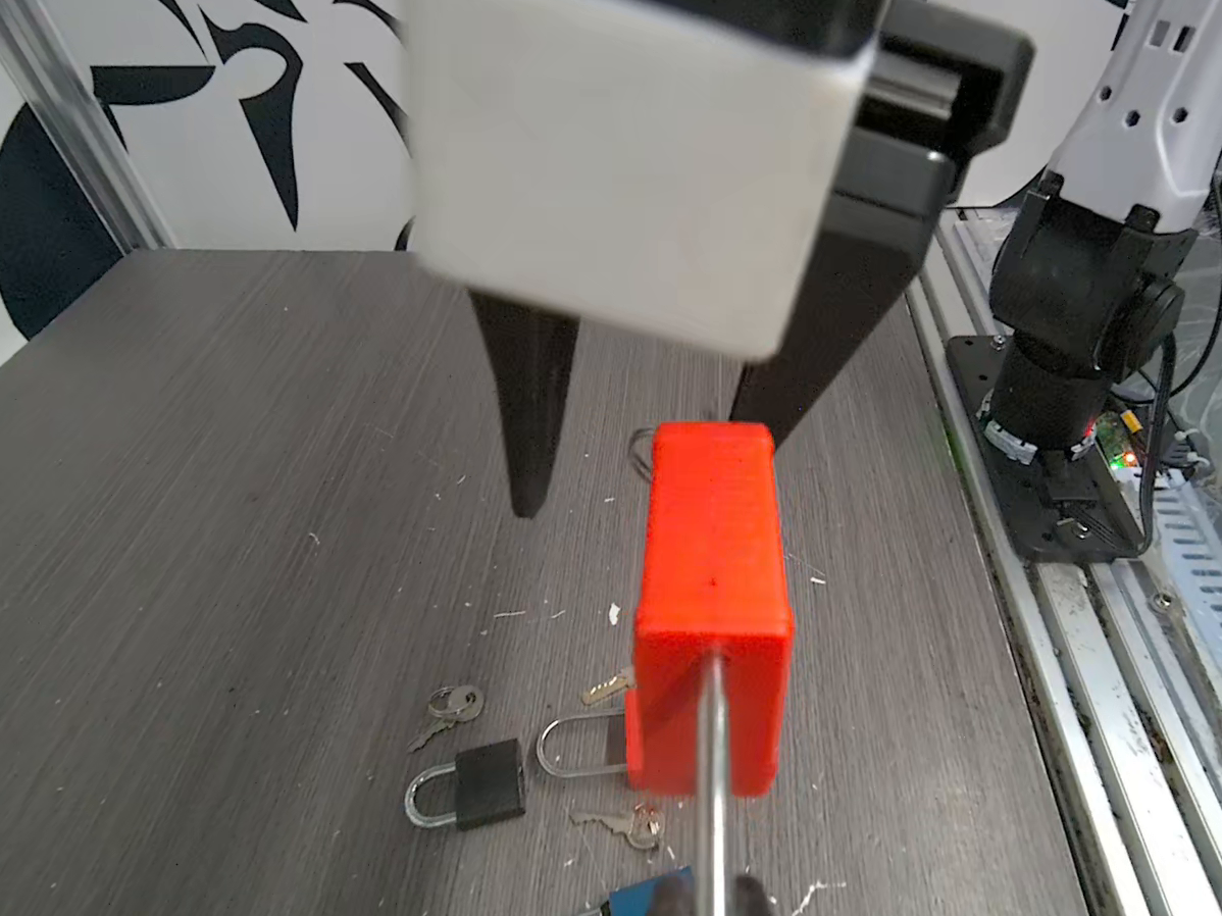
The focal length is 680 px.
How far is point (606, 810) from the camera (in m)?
0.31
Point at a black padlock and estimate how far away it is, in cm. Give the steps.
Location: (490, 798)
Opposite edges: (456, 756), (474, 827)
Size in pixels = √((474 − 456)² + (827 − 756)²) = 73 px
Physical size ≈ 3.1 cm
Distance = focal length × physical size / size in pixels = 680 × 3.1 / 73 = 28.9 cm
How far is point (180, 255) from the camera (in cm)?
63.7
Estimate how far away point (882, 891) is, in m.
0.28
